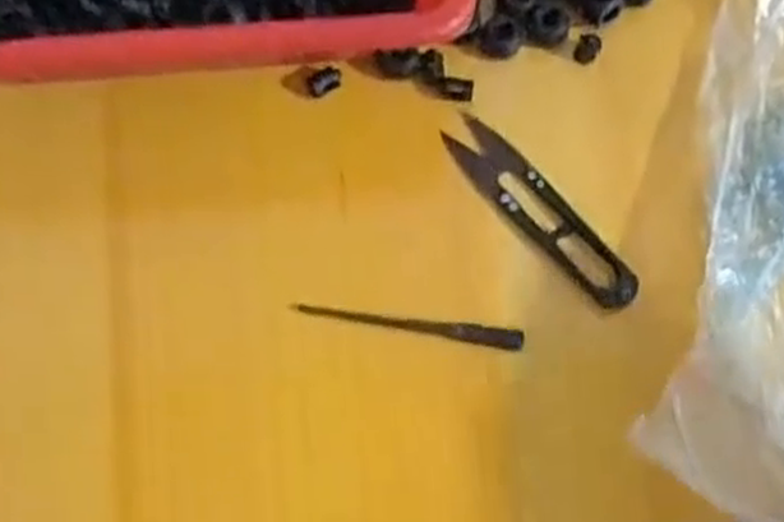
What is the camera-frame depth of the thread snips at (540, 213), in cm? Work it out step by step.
Edges: (462, 115), (636, 298)
Actual size parallel to the image plane: about 10.4 cm
Size in pixels = sqrt((636 - 462)^2 + (298 - 115)^2) = 253 px
Focal length: about 970 px
Depth = focal length * actual size / size in pixels = 970 * 10.4 / 253 = 39.9 cm
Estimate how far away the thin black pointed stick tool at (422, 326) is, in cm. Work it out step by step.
Edges: (293, 309), (525, 343)
Actual size parallel to the image plane: about 9.4 cm
Size in pixels = sqrt((525 - 293)^2 + (343 - 309)^2) = 234 px
Depth = focal length * actual size / size in pixels = 970 * 9.4 / 234 = 39.0 cm
